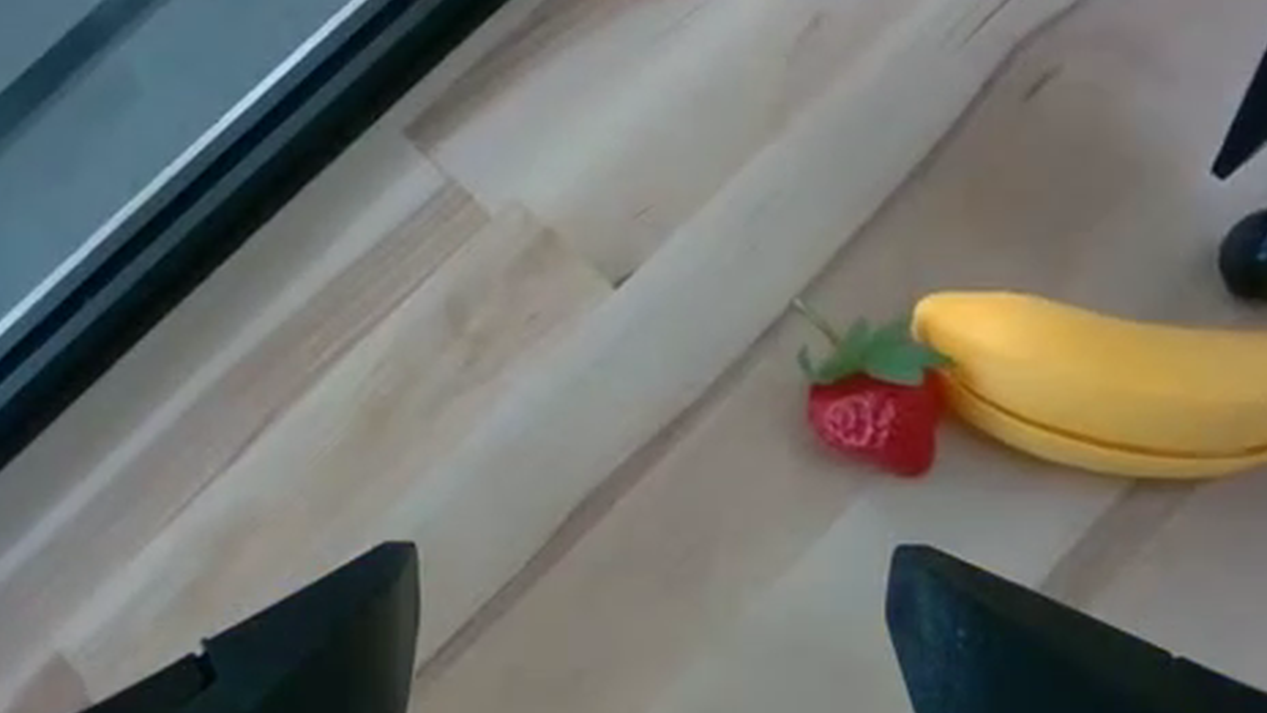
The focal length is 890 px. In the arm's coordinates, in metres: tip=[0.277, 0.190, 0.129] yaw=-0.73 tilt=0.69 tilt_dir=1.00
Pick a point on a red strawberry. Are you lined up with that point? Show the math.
Red strawberry: at (875, 413)
Going straight down, the gripper lands at: (682, 658)
Gap right in the image: about 0.048 m
Gap up in the image: about 0.053 m
Image right, in the arm's axes = (cos(yaw), sin(yaw)) = (cos(-0.73), sin(-0.73)) = (0.745, -0.667)
Image up, in the arm's axes = (-sin(yaw), cos(yaw)) = (0.667, 0.745)
Move = gap right * image right + gap up * image up = 0.048 * (0.745, -0.667) + 0.053 * (0.667, 0.745) = (0.071, 0.007) m
Goal = tip + move = (0.277, 0.190) + (0.071, 0.007) = (0.348, 0.197) m
Length of the move = sqrt(0.071^2 + 0.007^2) = 0.071 m
Lined up (within 0.02 m)? 0.071 >= 0.02, so no
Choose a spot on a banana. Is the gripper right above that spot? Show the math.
Banana: at (1129, 400)
Going straight down, the gripper lands at: (682, 658)
Gap right in the image: about 0.103 m
Gap up in the image: about 0.052 m
Image right, in the arm's axes = (cos(yaw), sin(yaw)) = (cos(-0.73), sin(-0.73)) = (0.745, -0.667)
Image up, in the arm's axes = (-sin(yaw), cos(yaw)) = (0.667, 0.745)
Move = gap right * image right + gap up * image up = 0.103 * (0.745, -0.667) + 0.052 * (0.667, 0.745) = (0.111, -0.030) m
Goal = tip + move = (0.277, 0.190) + (0.111, -0.030) = (0.388, 0.160) m
Length of the move = sqrt(0.111^2 + (-0.030)^2) = 0.115 m
Lined up (within 0.02 m)? 0.115 >= 0.02, so no
